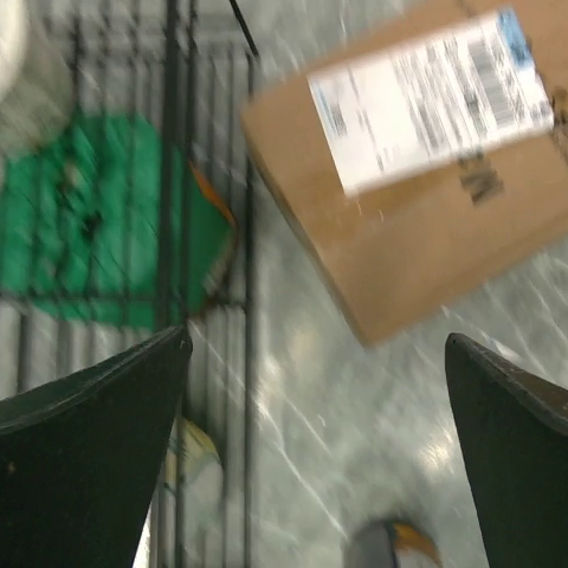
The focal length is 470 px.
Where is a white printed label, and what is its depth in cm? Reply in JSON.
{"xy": [457, 94], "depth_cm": 27.3}
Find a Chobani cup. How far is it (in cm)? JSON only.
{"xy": [15, 97], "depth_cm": 20.7}
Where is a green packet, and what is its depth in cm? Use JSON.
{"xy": [72, 227], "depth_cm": 26.0}
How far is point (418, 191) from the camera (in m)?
0.27
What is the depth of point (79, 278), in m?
0.26
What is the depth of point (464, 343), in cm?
12.9
